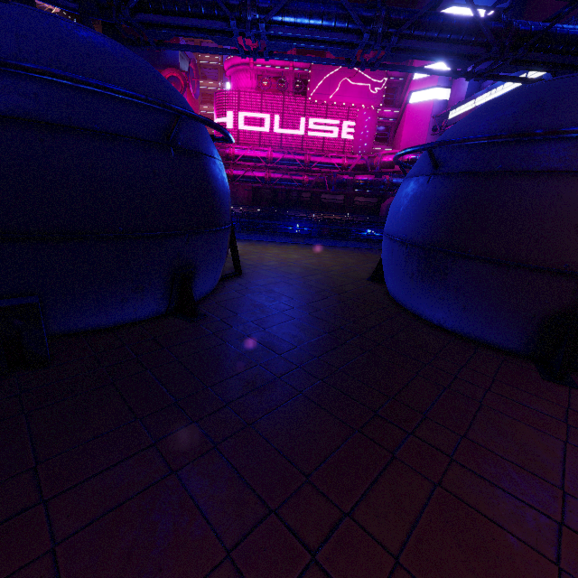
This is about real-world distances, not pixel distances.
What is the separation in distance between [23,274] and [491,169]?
25.7 feet

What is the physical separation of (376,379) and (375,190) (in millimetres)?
30589

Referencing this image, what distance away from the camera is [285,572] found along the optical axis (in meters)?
2.04

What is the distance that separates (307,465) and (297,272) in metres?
7.68

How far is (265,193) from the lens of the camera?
42750 millimetres

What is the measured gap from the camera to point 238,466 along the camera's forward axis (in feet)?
9.18

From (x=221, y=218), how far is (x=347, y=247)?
1102cm

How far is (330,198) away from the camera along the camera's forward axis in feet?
141

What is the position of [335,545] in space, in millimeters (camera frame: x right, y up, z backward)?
(358, -1969, -2223)

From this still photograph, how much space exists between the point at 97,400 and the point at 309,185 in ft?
129

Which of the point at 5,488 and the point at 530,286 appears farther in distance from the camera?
the point at 530,286

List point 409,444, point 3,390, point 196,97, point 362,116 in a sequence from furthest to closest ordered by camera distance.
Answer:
point 196,97
point 362,116
point 3,390
point 409,444

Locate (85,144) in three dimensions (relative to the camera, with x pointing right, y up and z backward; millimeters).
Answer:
(-2959, 2093, -4199)

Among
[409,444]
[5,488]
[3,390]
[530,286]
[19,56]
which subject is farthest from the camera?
[530,286]

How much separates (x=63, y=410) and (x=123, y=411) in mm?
653

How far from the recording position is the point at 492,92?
2414 cm

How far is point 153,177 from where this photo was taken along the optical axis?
487 centimetres

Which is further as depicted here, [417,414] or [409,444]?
[417,414]

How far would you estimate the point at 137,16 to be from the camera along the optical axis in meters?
10.8

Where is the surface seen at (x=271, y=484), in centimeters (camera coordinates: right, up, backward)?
(-16, -179, -265)

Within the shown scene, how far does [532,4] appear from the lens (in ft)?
102

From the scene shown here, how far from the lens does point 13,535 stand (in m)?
2.13
